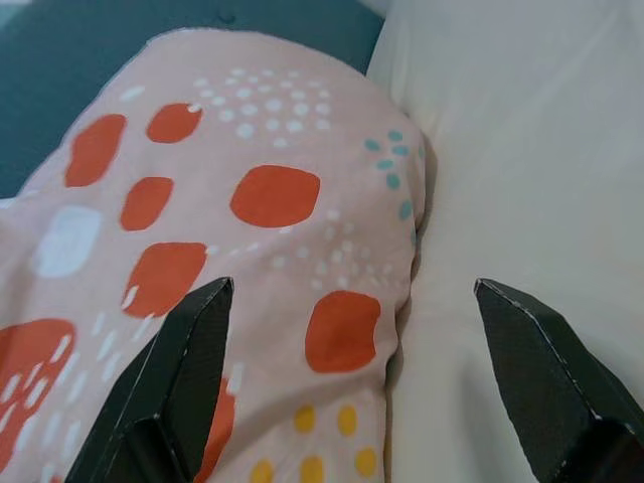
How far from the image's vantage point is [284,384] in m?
0.214

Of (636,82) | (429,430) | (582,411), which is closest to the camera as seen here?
(582,411)

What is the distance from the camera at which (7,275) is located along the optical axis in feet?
0.924

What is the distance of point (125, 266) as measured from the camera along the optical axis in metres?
0.265

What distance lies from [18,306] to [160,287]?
10.9 centimetres

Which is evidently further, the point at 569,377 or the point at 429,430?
the point at 429,430

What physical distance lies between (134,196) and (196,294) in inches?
9.02

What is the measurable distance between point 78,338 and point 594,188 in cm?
28.4

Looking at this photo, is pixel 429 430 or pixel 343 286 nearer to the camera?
pixel 429 430

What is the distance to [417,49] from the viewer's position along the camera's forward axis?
48.0 centimetres

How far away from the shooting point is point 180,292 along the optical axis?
0.239 m

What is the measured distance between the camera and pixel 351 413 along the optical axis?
0.224 metres

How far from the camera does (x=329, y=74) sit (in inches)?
14.87

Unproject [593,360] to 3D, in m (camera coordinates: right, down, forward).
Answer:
(0.051, 0.024, 0.075)

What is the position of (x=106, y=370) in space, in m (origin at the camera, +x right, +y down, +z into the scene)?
(-0.122, 0.077, 0.226)

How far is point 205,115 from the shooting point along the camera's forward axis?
327 mm

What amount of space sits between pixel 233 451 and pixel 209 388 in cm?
13.4

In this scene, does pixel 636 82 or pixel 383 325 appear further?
pixel 383 325

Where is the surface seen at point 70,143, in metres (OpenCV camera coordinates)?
(-0.212, -0.076, 0.339)

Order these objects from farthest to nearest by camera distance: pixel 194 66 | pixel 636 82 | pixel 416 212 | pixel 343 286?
pixel 194 66 → pixel 416 212 → pixel 343 286 → pixel 636 82

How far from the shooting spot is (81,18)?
54.3cm

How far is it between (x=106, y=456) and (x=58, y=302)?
248 mm

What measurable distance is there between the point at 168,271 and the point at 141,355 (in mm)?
186
